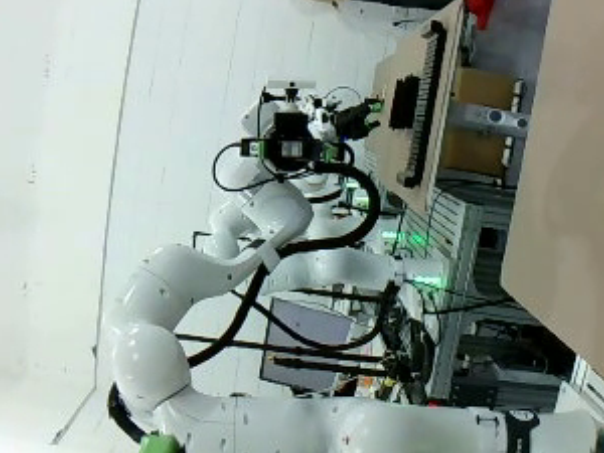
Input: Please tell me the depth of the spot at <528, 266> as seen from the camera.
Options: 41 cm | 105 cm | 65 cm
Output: 105 cm
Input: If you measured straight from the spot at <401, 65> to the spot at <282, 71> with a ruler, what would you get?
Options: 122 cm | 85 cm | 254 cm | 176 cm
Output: 254 cm
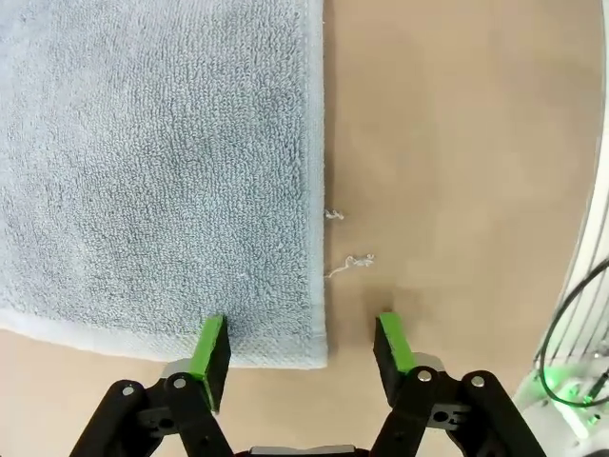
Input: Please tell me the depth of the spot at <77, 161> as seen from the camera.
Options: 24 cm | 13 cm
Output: 13 cm
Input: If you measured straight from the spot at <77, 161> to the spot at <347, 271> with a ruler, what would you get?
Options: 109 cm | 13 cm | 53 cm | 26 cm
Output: 13 cm
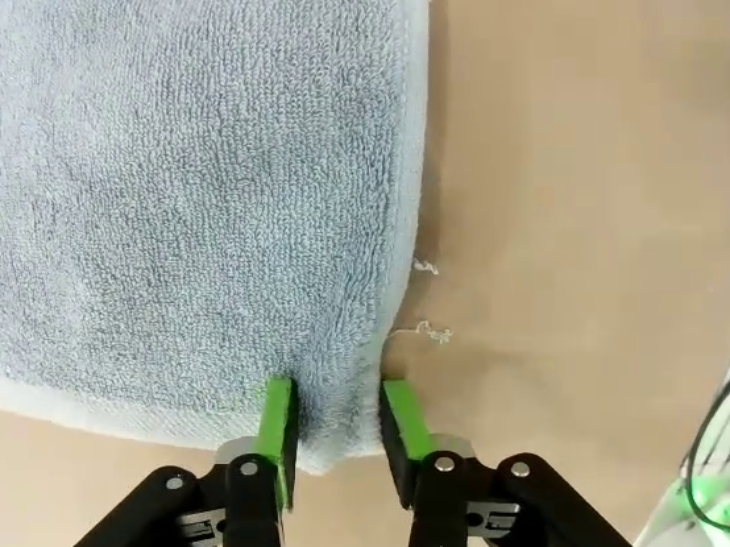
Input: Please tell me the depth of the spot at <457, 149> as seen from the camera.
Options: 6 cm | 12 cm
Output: 12 cm
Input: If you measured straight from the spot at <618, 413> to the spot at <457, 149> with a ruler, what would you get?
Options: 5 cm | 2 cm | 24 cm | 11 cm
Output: 11 cm
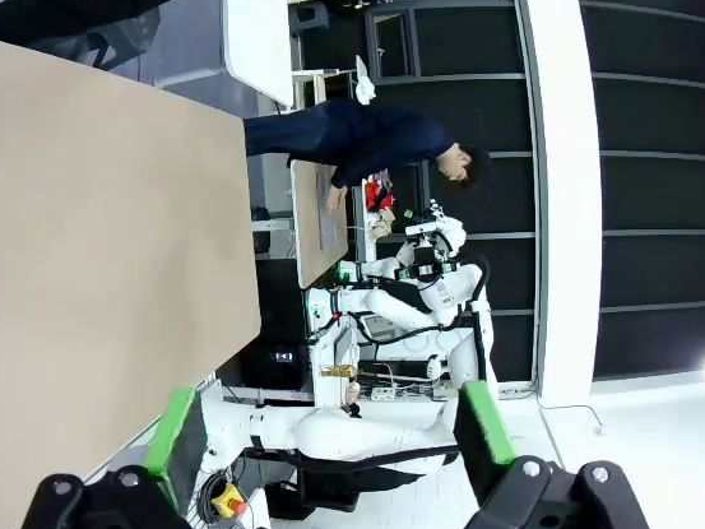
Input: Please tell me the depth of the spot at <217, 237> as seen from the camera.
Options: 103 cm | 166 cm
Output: 103 cm
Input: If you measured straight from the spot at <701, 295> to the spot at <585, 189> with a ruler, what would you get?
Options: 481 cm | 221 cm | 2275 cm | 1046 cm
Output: 221 cm
